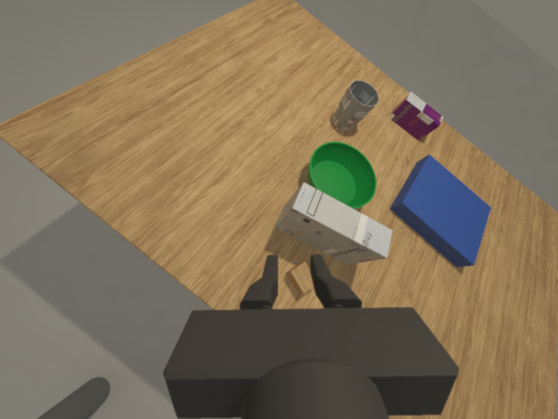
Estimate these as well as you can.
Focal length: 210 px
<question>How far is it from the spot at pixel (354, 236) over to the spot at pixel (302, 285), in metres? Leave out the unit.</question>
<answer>0.114</answer>
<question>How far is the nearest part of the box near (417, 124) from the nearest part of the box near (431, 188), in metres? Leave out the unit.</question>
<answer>0.074</answer>
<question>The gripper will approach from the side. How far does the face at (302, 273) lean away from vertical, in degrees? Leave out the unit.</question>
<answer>90</answer>
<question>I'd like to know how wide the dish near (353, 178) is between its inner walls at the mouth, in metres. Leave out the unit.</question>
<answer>0.138</answer>
